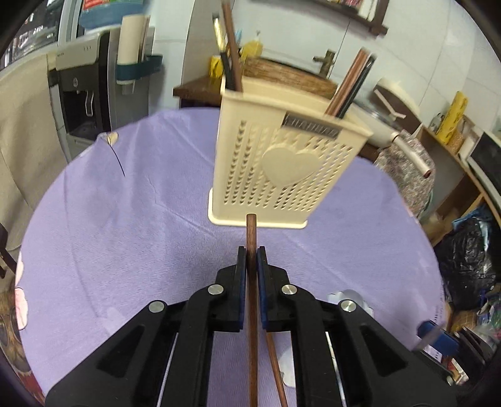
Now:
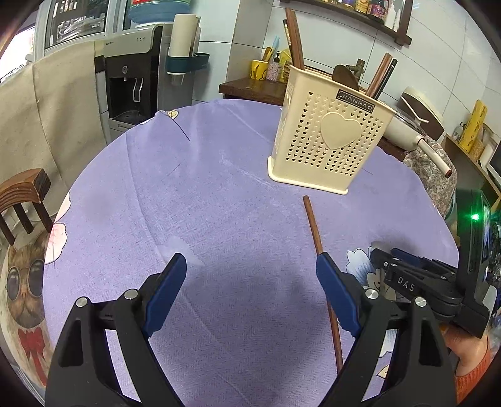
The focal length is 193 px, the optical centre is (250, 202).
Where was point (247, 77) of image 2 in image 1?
[206, 76]
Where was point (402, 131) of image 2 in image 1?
[375, 129]
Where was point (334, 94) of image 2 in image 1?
[279, 122]
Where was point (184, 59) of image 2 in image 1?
[133, 65]
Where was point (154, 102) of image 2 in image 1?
[106, 115]
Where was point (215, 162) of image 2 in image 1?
[148, 206]
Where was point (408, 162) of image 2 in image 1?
[382, 160]
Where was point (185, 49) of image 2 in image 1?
[133, 55]
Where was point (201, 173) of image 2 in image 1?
[132, 224]
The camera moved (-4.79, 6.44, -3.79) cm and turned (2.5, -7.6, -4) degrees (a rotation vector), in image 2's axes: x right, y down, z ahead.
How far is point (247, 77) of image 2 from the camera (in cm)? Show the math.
In image 1: (206, 76)
Lens distortion: too large to triangulate
Depth by eye ≈ 84.0 cm
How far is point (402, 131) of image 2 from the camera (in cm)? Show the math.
In image 1: (375, 129)
Lens distortion: too large to triangulate
Depth by eye ≈ 50.2 cm
